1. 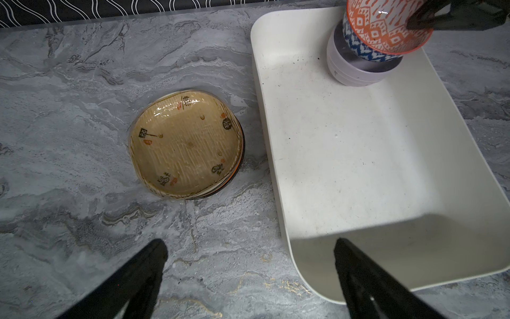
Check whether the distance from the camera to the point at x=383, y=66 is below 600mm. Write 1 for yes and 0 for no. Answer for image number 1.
1
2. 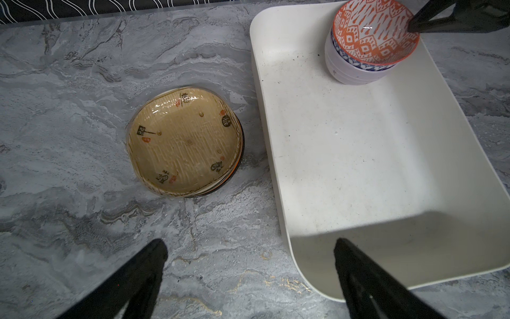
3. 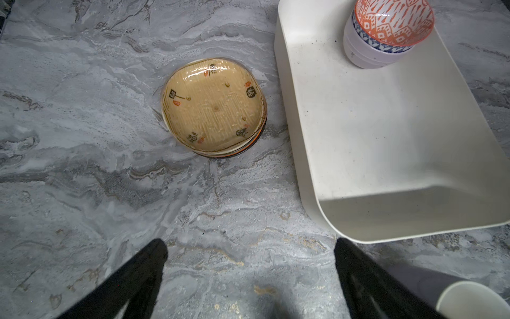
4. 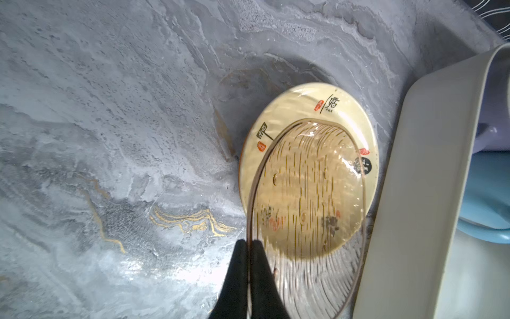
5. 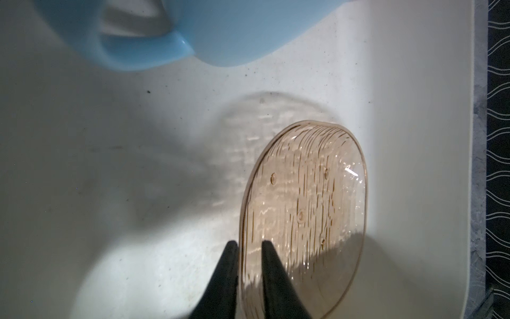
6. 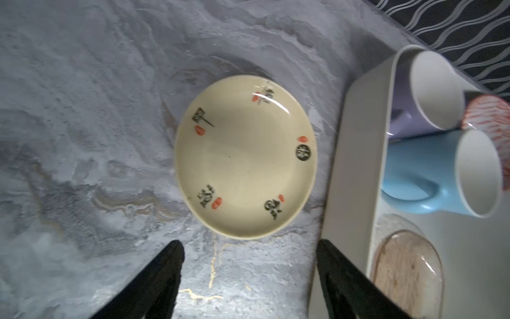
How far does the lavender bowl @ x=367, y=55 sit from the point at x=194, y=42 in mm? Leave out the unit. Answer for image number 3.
312
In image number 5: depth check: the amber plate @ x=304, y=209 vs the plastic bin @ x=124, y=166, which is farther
amber plate
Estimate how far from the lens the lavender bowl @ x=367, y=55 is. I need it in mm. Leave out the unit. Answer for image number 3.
294
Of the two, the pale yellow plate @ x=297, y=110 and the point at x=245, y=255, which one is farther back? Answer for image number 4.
pale yellow plate @ x=297, y=110
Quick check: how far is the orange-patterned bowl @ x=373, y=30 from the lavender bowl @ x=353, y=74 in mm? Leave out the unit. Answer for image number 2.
101
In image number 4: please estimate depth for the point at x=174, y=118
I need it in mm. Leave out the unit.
162
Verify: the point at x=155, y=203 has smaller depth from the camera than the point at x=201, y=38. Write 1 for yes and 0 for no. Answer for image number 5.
0
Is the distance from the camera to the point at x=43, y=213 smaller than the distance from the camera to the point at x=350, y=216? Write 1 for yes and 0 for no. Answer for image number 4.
1
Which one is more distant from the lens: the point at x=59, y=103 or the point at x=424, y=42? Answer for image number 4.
point at x=424, y=42
